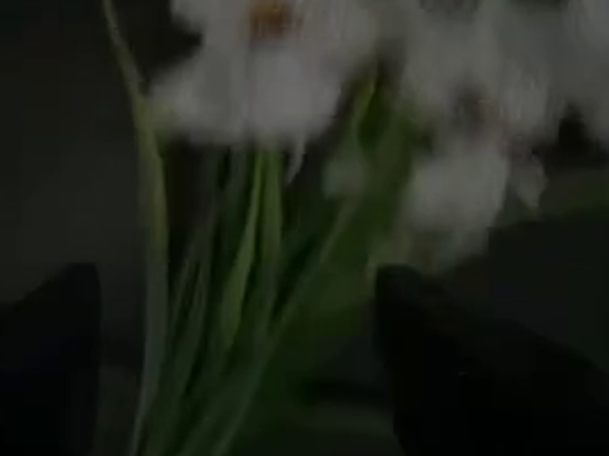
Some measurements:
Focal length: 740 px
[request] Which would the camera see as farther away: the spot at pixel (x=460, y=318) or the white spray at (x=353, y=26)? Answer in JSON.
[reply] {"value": "white spray at (x=353, y=26)"}
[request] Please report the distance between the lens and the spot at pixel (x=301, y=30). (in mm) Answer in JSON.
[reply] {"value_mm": 180}
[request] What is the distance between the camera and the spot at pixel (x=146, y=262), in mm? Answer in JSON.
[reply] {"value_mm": 202}
